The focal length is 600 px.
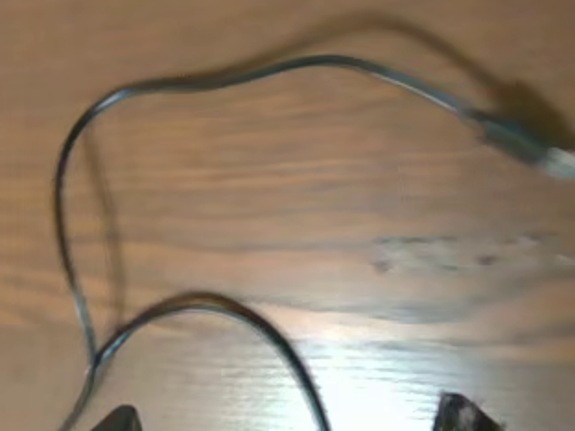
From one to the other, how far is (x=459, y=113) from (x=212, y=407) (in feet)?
0.64

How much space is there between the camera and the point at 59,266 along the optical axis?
340mm

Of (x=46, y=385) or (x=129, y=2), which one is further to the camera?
(x=46, y=385)

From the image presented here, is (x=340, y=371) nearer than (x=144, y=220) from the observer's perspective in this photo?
Yes

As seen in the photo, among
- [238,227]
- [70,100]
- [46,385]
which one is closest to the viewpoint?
[238,227]

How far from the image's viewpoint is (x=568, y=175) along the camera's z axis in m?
0.24

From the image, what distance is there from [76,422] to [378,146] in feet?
0.80

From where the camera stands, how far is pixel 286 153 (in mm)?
281

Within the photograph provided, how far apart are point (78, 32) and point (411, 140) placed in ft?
0.60

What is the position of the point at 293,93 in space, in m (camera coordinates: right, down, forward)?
(0.003, -0.056, 0.276)

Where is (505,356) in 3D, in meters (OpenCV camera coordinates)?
(0.094, 0.061, 0.257)

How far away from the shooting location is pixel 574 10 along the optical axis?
0.23 m

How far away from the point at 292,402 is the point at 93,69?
0.658ft

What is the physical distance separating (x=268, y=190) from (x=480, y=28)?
115mm

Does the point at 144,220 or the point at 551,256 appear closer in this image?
the point at 551,256

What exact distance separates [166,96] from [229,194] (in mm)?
59

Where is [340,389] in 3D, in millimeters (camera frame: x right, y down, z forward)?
(25, 85, 287)

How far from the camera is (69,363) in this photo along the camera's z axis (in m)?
0.35

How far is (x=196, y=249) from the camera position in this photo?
1.003 feet

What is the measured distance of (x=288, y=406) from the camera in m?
0.30

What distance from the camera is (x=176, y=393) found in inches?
12.71

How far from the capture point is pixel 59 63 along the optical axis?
32.1 centimetres

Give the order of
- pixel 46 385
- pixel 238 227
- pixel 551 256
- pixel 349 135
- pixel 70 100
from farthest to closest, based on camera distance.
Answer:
1. pixel 46 385
2. pixel 70 100
3. pixel 238 227
4. pixel 349 135
5. pixel 551 256
